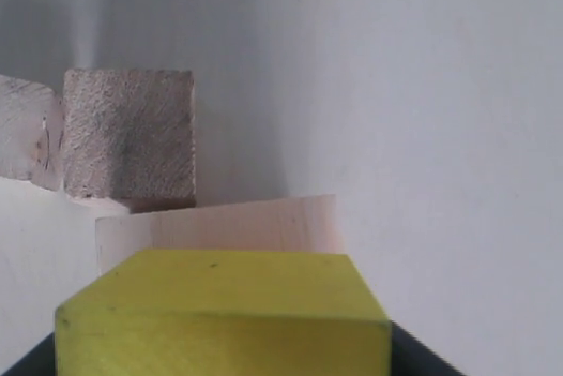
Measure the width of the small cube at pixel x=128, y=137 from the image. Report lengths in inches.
Maybe 1.9 in.

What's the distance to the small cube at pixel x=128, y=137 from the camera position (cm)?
20.2 cm.

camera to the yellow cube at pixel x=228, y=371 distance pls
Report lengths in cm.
About 8.6 cm from the camera.

